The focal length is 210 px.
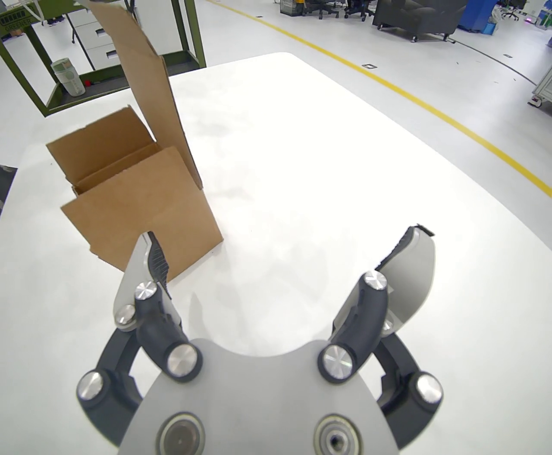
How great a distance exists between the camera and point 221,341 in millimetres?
171

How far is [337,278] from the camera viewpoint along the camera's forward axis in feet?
0.633

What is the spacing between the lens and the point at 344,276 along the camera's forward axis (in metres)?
0.194

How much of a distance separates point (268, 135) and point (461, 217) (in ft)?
0.887

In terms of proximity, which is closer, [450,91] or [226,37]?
[450,91]

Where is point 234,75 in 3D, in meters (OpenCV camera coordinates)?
(-0.066, -0.322, 0.442)

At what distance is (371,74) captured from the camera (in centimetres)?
187.2

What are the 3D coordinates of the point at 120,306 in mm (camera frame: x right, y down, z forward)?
(-58, 34, 82)

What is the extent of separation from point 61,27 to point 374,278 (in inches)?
259.25

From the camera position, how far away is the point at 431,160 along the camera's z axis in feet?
0.876

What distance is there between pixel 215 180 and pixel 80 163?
137 mm

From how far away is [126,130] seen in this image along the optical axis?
6.73 inches

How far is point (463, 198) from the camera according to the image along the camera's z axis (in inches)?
9.09

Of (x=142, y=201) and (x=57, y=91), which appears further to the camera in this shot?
(x=57, y=91)

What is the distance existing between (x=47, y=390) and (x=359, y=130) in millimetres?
461

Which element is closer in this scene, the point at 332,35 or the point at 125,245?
the point at 125,245

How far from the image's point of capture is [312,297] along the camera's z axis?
7.32 inches

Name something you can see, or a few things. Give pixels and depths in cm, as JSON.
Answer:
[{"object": "carton", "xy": [142, 207], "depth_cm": 14.6}]
